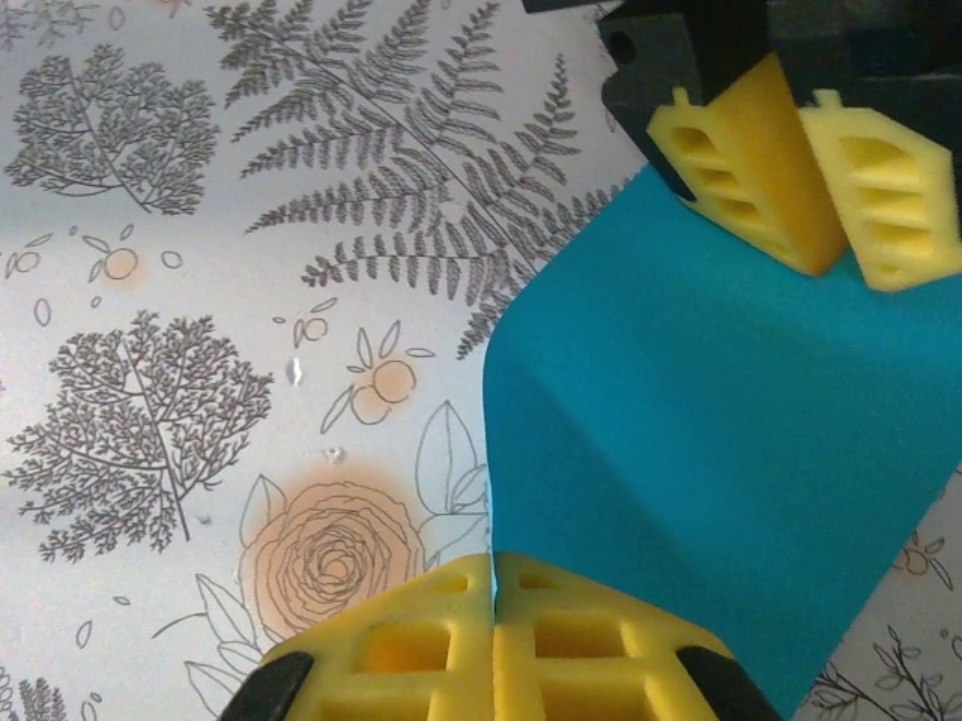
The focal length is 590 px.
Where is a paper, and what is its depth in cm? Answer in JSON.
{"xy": [707, 436], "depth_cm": 13.0}
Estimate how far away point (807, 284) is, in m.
0.137
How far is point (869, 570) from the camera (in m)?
0.124
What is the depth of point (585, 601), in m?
0.073
